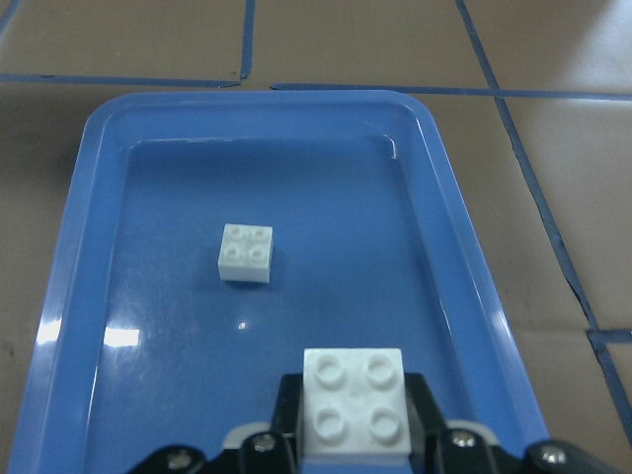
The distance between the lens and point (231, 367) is 272mm.
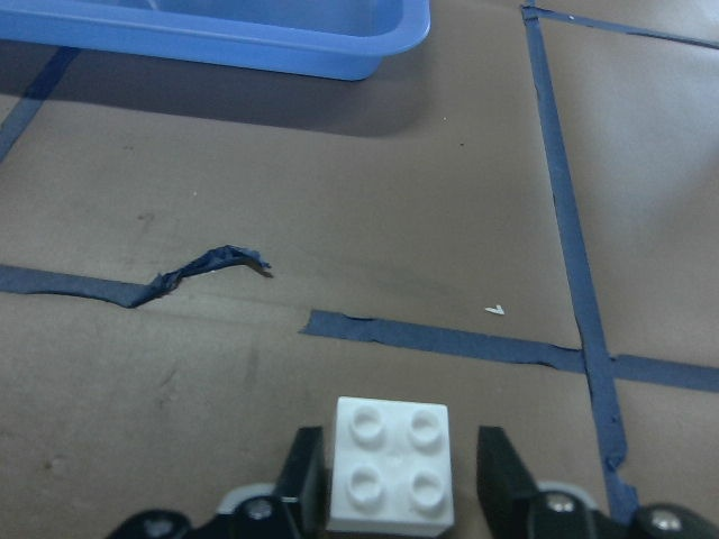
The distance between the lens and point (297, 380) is 170mm.
